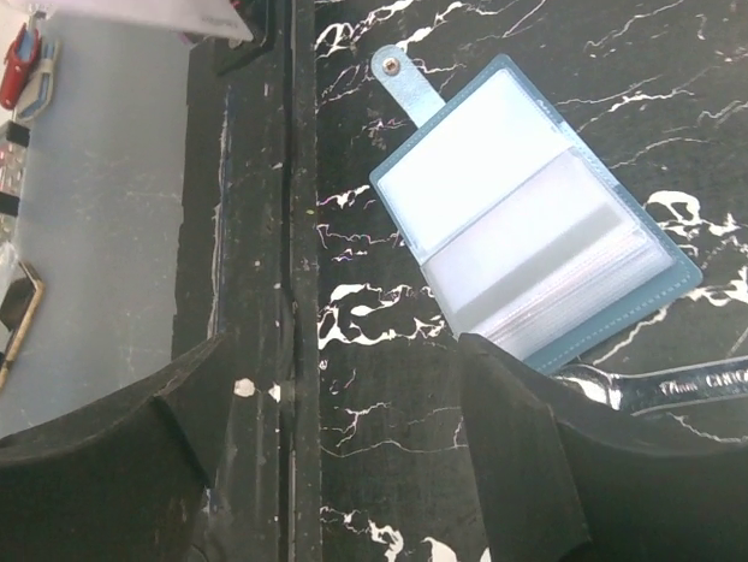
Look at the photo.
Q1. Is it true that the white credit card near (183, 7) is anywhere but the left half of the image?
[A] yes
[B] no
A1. B

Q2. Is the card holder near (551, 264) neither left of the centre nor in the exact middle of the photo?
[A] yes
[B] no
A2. A

